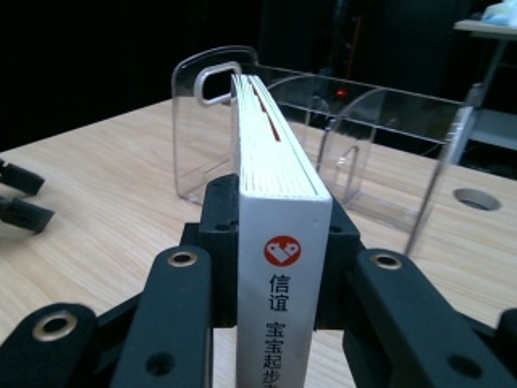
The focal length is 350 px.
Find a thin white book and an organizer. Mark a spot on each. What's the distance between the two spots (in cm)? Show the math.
Thin white book: at (285, 198), depth ≈ 6.9 cm
Organizer: at (432, 118), depth ≈ 33.0 cm
Offset in the image plane ≈ 19.1 cm
Depth offset = 33.0 - 6.9 = 26.1 cm
Distance = √(offset in the image plane² + depth offset²) = √(19.1² + 26.1²) = 32.3 cm
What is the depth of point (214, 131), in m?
0.404
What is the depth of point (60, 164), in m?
0.463
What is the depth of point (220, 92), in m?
0.394
